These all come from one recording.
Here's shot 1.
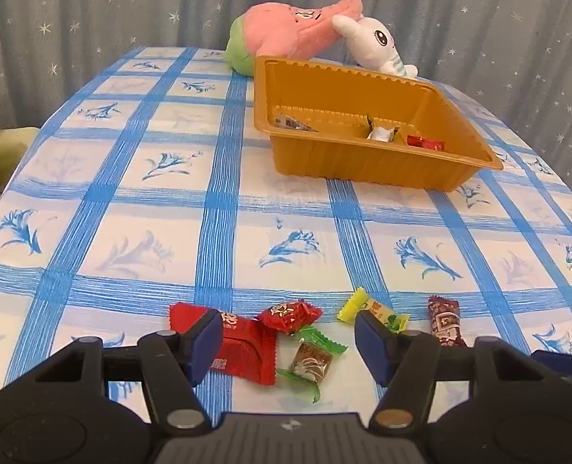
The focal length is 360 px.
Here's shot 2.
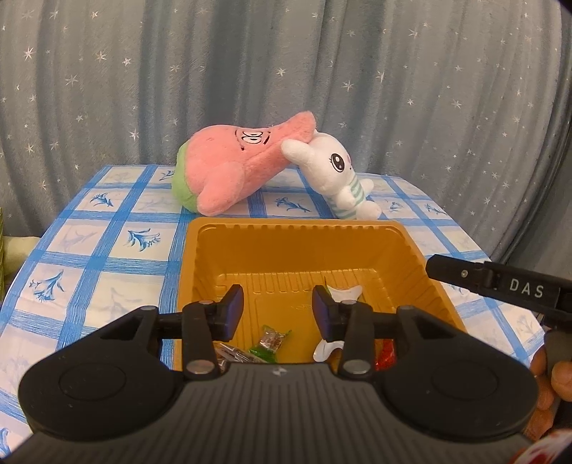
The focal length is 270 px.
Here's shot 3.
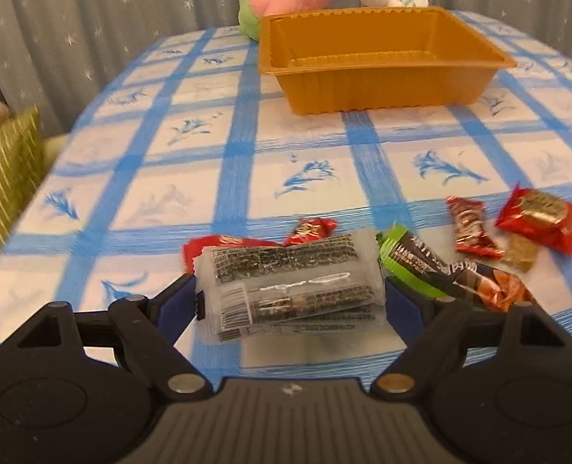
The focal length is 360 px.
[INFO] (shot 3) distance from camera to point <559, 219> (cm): 18.2
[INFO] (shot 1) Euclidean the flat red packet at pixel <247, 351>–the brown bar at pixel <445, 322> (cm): 14.0
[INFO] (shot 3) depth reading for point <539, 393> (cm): 5.0
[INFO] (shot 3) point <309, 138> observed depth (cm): 32.3
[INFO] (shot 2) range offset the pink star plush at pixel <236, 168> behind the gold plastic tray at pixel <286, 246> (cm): 4.9
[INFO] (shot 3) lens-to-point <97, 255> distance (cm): 24.5
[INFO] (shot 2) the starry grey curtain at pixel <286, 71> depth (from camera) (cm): 47.5
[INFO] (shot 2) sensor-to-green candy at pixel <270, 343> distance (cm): 23.5
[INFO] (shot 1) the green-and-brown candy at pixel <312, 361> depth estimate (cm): 19.4
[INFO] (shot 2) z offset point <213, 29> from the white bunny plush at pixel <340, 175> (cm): 7.2
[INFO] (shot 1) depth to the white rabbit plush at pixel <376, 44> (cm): 49.7
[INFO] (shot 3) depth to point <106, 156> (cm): 34.4
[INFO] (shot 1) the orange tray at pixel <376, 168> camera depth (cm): 34.5
